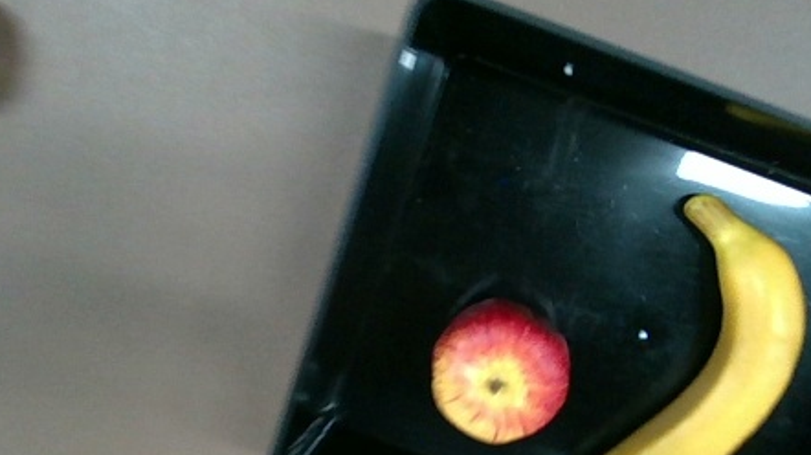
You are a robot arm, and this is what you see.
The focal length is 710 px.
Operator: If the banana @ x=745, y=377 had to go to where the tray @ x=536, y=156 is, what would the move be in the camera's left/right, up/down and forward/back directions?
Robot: 10.2 centimetres to the left, 11.5 centimetres up, 2.1 centimetres forward
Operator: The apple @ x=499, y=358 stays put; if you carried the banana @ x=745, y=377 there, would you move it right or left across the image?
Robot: left
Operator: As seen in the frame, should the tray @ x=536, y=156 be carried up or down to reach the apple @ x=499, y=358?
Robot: down
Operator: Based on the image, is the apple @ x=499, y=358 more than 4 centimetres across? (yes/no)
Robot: yes
